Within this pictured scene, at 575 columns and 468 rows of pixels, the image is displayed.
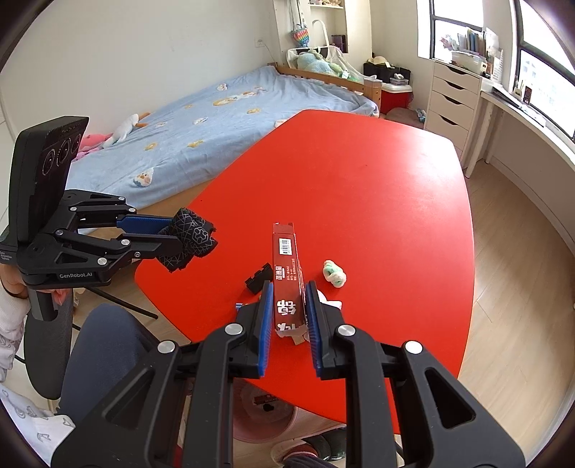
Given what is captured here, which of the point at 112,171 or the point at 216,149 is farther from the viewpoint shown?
the point at 112,171

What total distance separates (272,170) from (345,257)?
25.5 cm

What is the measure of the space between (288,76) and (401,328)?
5.129 ft

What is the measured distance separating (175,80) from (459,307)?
1916 mm

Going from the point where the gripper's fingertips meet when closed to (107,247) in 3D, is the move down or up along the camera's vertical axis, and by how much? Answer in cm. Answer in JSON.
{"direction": "up", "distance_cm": 2.7}

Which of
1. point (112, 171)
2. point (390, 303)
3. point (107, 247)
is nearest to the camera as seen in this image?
point (107, 247)

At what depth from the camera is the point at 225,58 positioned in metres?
1.263

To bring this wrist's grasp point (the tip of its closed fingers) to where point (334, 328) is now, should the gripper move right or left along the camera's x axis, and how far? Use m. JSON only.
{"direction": "right", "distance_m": 0.018}

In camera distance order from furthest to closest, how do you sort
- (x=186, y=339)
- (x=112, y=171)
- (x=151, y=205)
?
(x=112, y=171)
(x=186, y=339)
(x=151, y=205)

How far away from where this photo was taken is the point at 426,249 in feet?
0.946

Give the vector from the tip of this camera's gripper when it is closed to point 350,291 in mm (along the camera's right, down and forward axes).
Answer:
(80, 38, 139)

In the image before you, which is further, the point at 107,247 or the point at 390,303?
the point at 390,303

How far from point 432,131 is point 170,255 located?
62.62 inches

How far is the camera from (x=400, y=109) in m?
1.614

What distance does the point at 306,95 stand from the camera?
0.980m

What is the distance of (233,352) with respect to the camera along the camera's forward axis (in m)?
0.071

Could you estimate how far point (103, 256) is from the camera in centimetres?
11.6

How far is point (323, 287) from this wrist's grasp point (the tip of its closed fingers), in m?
0.159

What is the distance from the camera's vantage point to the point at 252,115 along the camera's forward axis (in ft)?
2.867

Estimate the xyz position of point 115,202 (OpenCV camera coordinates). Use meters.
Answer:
(-0.173, -0.032, 0.173)

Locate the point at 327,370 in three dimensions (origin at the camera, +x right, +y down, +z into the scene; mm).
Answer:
(14, 48, 66)

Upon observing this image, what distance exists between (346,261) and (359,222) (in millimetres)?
76

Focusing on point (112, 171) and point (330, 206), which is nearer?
point (330, 206)

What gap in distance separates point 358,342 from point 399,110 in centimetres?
217.3

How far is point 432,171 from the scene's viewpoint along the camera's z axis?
403 millimetres

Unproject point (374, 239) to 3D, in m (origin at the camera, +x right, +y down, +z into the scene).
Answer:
(0.131, 0.009, 0.314)

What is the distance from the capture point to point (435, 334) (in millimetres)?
208
